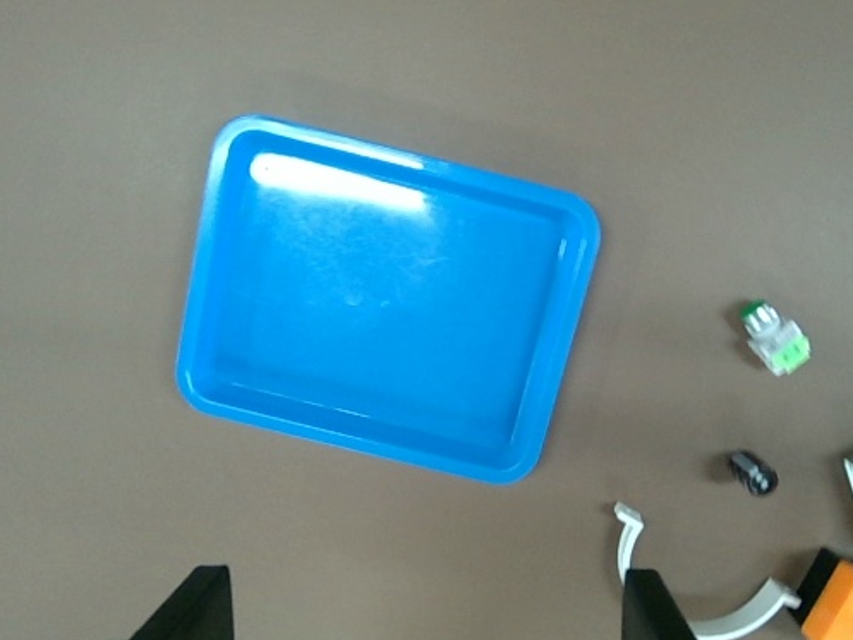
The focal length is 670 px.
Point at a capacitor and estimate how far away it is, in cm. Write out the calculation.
Position in the image: (752, 474)
Endpoints: (732, 452), (772, 492)
Span in pixels = √((772 - 732)² + (492 - 452)²) = 57 px
Physical span ≈ 4.9 cm
Distance from the camera = focal length · physical span / span in pixels = 670 · 4.9 / 57 = 57.6 cm
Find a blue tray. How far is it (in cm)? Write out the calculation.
Position in the image: (206, 366)
Endpoints: (195, 255), (570, 347)
Span in pixels = √((570 - 195)² + (347 - 255)²) = 386 px
Physical span ≈ 33.2 cm
Distance from the camera = focal length · physical span / span in pixels = 670 · 33.2 / 386 = 57.6 cm
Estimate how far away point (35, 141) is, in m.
0.58
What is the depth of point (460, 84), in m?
0.57
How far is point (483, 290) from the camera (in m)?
0.60
